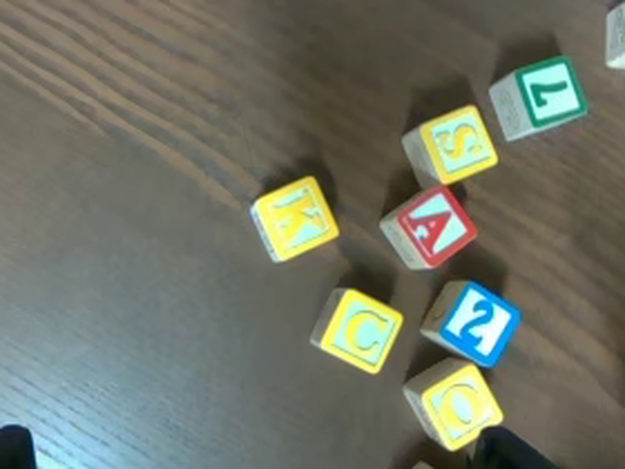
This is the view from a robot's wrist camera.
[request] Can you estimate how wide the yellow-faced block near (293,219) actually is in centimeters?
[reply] 3.3 cm
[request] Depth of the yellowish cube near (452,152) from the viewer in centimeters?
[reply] 33.7 cm
